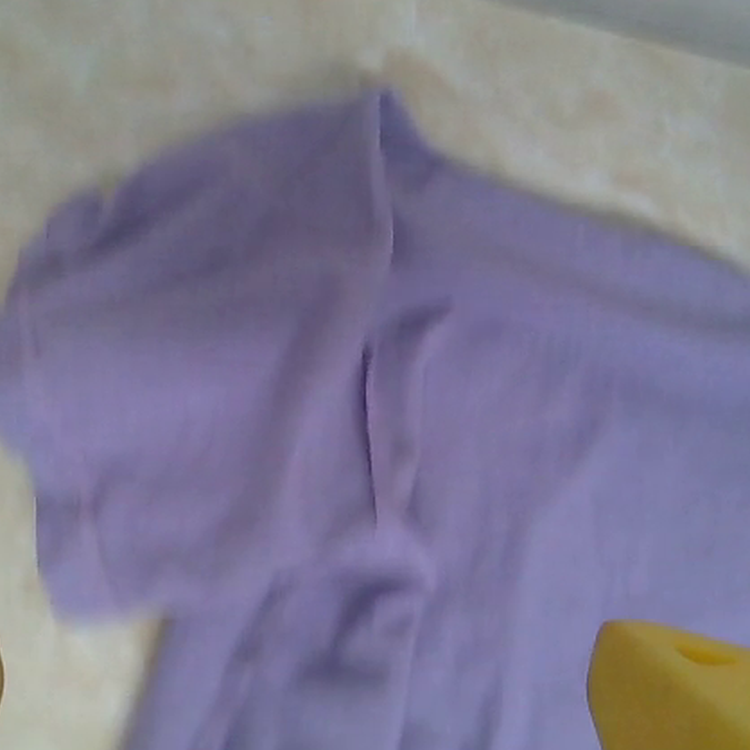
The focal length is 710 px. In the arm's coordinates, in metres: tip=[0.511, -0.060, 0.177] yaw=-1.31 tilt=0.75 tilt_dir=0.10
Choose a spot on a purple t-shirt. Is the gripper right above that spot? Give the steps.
Purple t-shirt: pixel (375, 415)
Where the gripper would land: (224, 618)
Error right in the picture ~ 0.054 m
Error up in the picture ~ 0.074 m
Picture right, in the arm's axes = (cos(yaw), sin(yaw)) = (cos(-1.31), sin(-1.31)) = (0.258, -0.966)
Picture up, in the arm's axes = (-sin(yaw), cos(yaw)) = (0.966, 0.258)
Move = error right * picture right + error up * picture up = 0.054 * (0.258, -0.966) + 0.074 * (0.966, 0.258) = (0.085, -0.033) m
Target = tip + move = (0.511, -0.060) + (0.085, -0.033) = (0.596, -0.093) m
Distance to move = sqrt(0.085**2 + (-0.033)**2) = 0.091 m
Lined up (within 0.02 m)? 0.091 >= 0.02, so no
